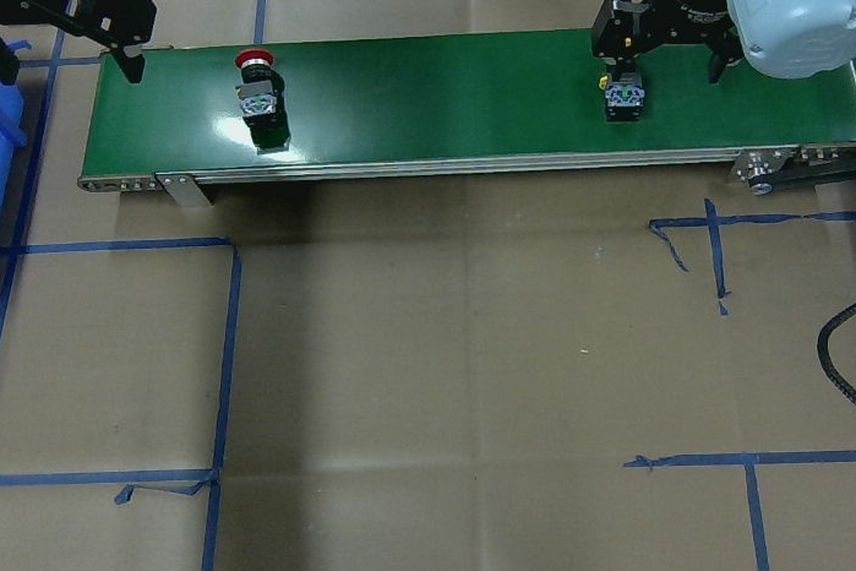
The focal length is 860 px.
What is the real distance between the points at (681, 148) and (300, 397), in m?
0.442
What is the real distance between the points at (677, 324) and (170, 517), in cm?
50.8
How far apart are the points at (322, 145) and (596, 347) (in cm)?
33.7
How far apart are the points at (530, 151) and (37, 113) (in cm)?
57.1
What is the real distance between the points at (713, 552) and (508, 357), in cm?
24.9
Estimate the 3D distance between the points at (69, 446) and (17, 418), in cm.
6.6
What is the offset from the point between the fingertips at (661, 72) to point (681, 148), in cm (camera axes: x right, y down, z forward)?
2.5, 6.9, 2.4
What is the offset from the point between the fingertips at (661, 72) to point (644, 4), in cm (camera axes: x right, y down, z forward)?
-3.6, -4.0, -9.0
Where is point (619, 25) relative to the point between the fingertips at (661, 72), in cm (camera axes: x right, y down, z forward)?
-5.8, -2.3, -8.7
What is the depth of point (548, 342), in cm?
82.9
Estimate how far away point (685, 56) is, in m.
0.872
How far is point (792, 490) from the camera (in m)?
0.764
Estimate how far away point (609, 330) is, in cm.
83.2
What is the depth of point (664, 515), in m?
0.762
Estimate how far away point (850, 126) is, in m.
0.832
